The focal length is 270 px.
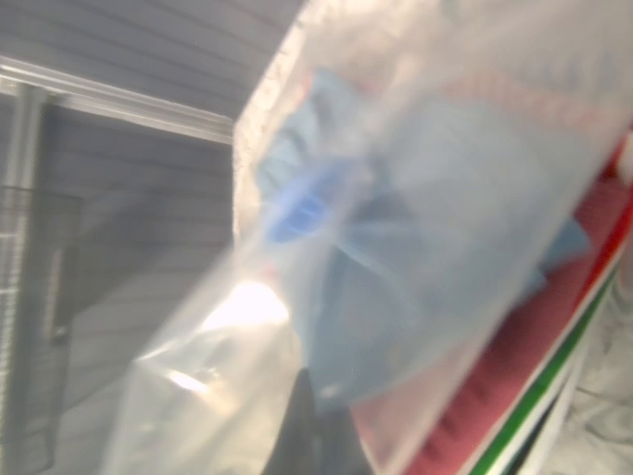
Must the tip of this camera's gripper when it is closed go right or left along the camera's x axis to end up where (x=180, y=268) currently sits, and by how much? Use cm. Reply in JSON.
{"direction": "left", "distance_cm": 30.3}

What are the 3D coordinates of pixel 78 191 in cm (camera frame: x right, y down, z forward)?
(-46.1, -8.3, 52.2)

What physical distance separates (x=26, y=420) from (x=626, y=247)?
767 millimetres

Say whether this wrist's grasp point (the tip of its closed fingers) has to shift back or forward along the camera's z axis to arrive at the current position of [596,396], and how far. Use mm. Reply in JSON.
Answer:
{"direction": "forward", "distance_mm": 18}

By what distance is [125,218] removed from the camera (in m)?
0.556

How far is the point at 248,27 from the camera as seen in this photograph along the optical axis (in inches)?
16.94

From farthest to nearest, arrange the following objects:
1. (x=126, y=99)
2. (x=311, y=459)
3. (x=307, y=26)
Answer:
(x=126, y=99) > (x=307, y=26) > (x=311, y=459)

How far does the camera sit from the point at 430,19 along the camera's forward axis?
0.615 feet

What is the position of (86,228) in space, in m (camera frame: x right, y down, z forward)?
(-0.445, -0.017, 0.523)

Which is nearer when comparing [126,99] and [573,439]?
[573,439]

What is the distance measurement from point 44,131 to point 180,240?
0.975 feet

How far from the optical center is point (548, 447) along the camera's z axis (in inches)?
5.01

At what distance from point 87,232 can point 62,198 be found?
0.069m

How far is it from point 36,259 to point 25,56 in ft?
1.117

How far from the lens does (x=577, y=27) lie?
11.7 cm

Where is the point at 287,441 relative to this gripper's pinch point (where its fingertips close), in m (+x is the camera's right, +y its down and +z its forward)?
(-0.010, -0.003, -0.031)

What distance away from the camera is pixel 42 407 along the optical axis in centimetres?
47.4

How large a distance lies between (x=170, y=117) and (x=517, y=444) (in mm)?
730

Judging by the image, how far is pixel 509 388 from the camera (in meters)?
0.117

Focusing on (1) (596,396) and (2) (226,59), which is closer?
(1) (596,396)

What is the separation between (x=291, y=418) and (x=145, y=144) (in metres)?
0.674

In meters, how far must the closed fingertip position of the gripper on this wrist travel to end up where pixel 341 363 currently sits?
0.036

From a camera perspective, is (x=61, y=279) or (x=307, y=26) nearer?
(x=307, y=26)

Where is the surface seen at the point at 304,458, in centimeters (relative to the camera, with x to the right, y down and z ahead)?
(-0.3, 4.7, 6.2)

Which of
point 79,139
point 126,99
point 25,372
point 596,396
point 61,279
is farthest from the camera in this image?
point 126,99

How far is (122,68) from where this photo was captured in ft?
1.678

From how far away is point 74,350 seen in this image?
0.502 m
